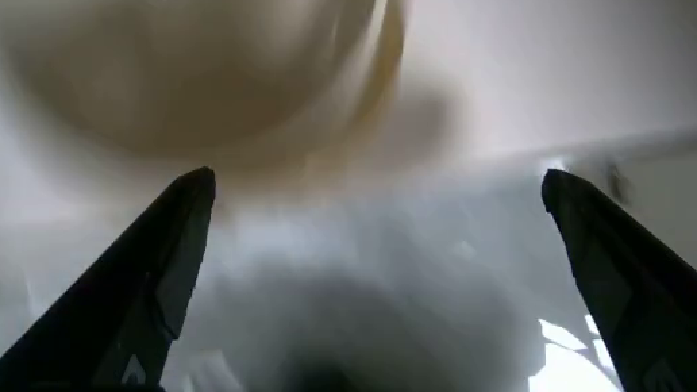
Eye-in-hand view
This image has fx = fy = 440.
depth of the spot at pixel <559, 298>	60 cm
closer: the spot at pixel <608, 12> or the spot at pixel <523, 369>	The spot at pixel <608, 12>
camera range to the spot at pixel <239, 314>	68 cm
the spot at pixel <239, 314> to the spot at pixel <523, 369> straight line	42 cm
